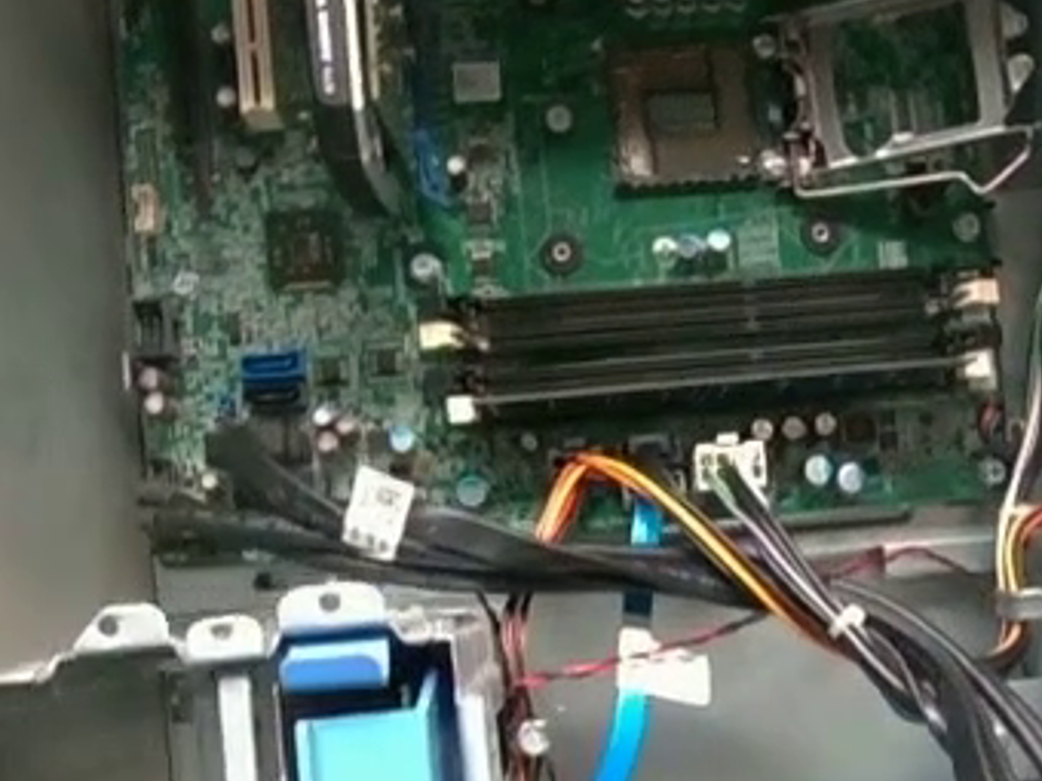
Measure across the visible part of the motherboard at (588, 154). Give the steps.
Physical span ≈ 24.6 cm
Edge pixels: (127, 154), (1012, 154)
Span in pixels = 1012 − 127 = 885 px
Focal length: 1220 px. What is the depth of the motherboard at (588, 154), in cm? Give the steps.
Distance = focal length × physical span / span in pixels = 1220 × 24.6 / 885 = 33.9 cm
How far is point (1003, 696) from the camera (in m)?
0.279
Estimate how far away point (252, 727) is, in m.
0.203
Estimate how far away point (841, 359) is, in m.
0.342
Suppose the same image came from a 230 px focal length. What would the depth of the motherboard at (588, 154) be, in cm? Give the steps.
Distance = focal length × physical span / span in pixels = 230 × 24.6 / 885 = 6.4 cm
